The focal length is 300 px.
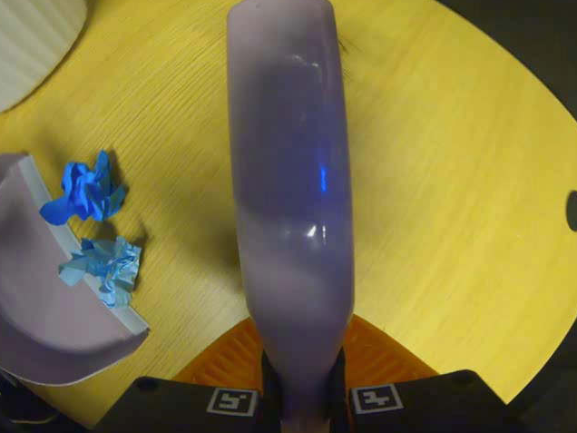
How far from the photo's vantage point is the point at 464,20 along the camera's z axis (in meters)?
0.225

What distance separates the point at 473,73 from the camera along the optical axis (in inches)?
8.74

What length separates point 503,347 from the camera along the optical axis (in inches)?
8.76

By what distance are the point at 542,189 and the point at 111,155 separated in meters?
0.424

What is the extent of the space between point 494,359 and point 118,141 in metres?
0.438

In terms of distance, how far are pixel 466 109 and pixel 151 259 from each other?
30.9 cm

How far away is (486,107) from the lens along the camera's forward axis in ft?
0.729

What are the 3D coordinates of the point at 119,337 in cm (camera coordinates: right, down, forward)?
(-13.8, 11.6, 19.0)

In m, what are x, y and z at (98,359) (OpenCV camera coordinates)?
(-0.163, 0.145, 0.181)

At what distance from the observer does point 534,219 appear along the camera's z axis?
0.743 ft

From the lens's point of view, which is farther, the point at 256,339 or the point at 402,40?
the point at 402,40

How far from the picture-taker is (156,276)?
0.635 ft

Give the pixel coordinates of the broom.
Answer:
(287, 202)

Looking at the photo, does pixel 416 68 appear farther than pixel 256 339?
Yes

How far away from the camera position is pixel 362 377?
0.084m

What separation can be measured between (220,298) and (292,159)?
0.150 metres

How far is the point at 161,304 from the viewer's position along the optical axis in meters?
0.194
